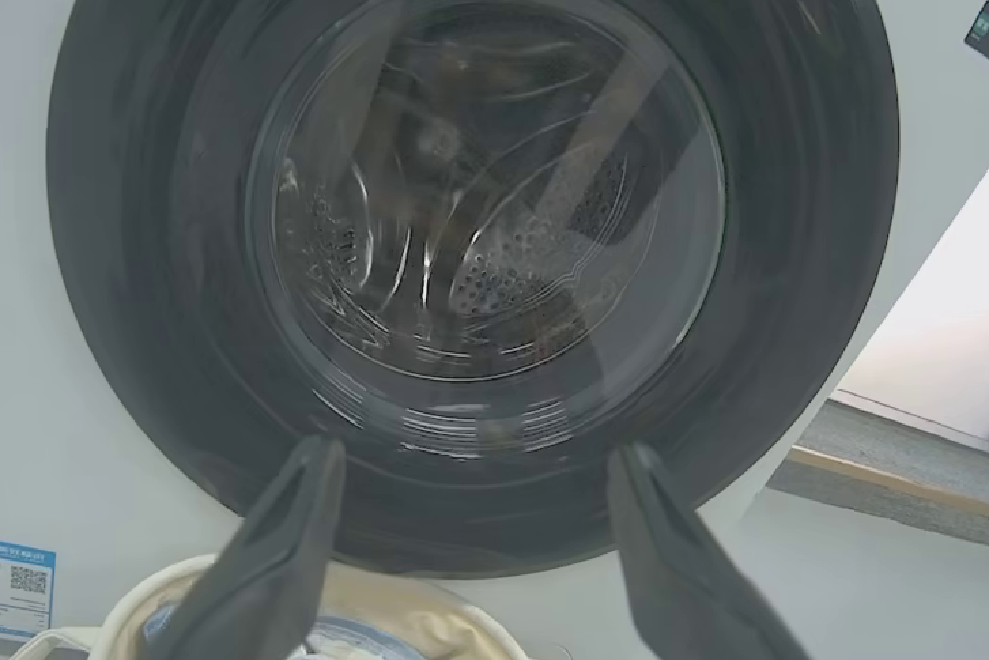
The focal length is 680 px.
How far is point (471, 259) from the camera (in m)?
0.474
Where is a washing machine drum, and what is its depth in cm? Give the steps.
Pixel: (475, 150)
Edges: (55, 242), (883, 242)
Apparent size = 883 - 55 = 828 px
Actual size: about 48.1 cm
Depth = focal length * actual size / apparent size = 680 * 48.1 / 828 = 39.5 cm
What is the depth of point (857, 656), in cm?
106.0
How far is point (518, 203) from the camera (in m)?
0.454
